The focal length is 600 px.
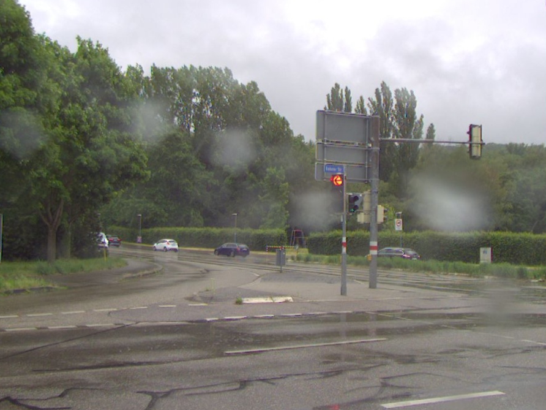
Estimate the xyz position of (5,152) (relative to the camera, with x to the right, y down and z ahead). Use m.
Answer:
(-10.34, -1.92, 23.08)

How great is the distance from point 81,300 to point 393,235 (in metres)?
46.4

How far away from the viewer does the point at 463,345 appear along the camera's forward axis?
28.8 feet

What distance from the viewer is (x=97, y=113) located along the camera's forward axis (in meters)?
29.1

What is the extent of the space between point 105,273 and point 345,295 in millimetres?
11776

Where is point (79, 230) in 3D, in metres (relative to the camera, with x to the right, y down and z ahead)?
(-15.11, 1.89, 46.56)

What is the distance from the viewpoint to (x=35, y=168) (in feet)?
88.1

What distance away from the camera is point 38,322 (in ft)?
35.6

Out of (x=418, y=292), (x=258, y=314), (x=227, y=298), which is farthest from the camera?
(x=418, y=292)

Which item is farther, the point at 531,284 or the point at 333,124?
the point at 531,284

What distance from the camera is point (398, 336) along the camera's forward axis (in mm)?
9704

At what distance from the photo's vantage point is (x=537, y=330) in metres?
10.4

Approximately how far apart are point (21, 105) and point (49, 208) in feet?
35.7

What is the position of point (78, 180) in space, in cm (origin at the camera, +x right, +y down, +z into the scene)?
(-1137, -134, 3494)

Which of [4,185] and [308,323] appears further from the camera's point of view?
[4,185]

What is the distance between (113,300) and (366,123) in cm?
1203

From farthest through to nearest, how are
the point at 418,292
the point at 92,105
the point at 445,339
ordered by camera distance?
the point at 92,105 → the point at 418,292 → the point at 445,339

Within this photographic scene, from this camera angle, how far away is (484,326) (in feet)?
36.1

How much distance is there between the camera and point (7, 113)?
68.5 ft

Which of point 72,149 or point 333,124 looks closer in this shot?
point 333,124

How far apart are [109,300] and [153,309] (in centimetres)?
181

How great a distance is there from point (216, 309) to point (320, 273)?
11.5 meters

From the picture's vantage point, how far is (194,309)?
12.9m
